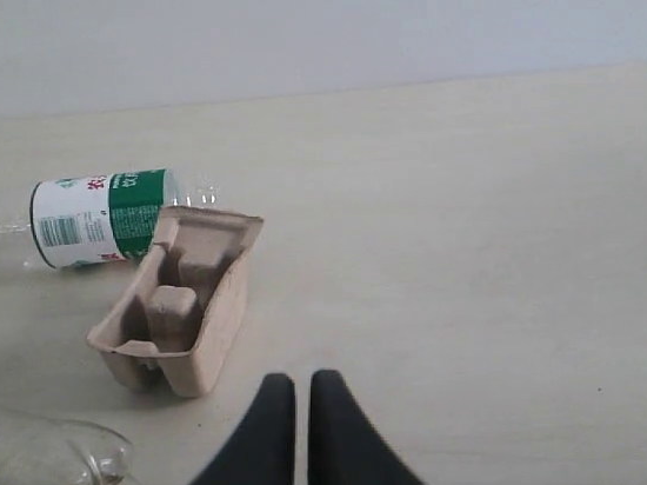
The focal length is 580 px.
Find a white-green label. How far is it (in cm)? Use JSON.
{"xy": [93, 218], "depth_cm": 40.1}
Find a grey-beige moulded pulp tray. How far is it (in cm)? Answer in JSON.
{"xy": [182, 301], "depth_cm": 32.6}
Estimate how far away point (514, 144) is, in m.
0.523
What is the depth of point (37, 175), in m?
0.557
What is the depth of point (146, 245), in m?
0.412
